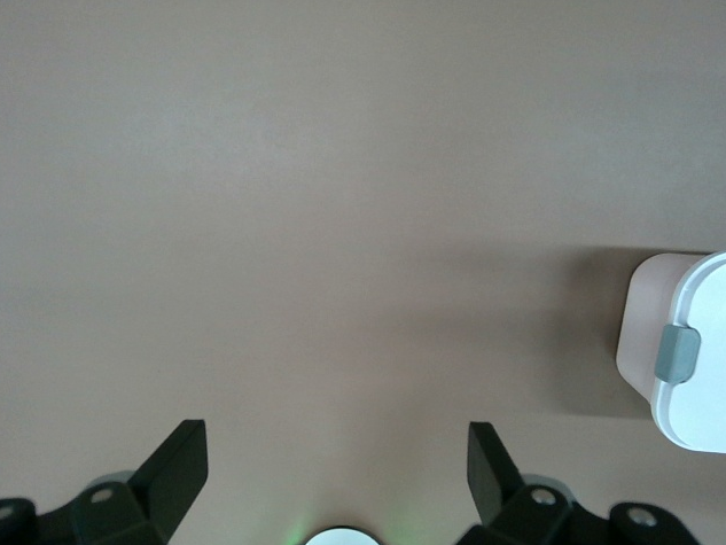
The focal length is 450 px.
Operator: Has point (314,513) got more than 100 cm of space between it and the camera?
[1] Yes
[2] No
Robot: 2
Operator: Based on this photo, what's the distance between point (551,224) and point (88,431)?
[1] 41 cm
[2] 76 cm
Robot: 2
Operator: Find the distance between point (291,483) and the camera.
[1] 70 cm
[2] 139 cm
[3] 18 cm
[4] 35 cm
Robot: 1
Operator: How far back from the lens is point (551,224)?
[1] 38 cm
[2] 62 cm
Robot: 2
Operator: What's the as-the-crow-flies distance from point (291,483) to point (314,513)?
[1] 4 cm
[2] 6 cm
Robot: 2
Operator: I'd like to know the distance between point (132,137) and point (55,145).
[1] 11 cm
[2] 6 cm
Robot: 1
